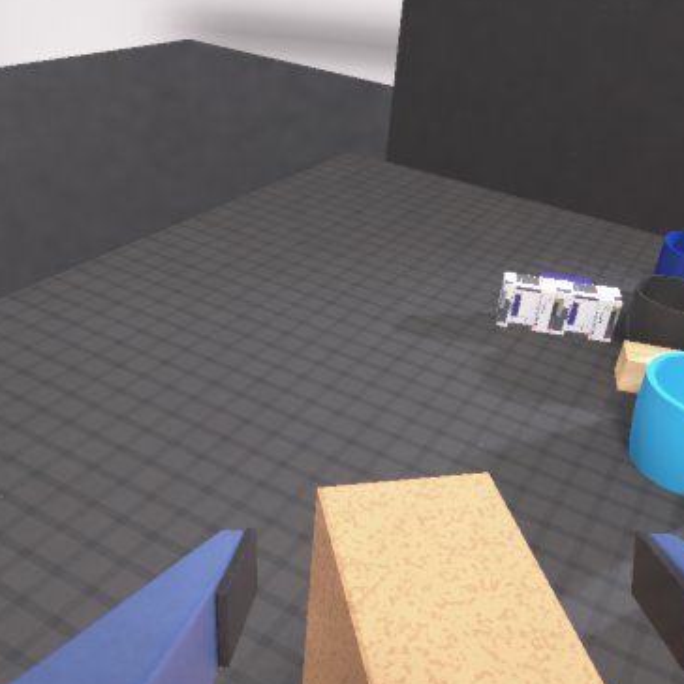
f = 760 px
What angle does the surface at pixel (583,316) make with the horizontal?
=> 90 degrees
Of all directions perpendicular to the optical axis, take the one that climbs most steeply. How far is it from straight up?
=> 31 degrees
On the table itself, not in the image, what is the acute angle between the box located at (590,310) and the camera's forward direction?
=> 83 degrees
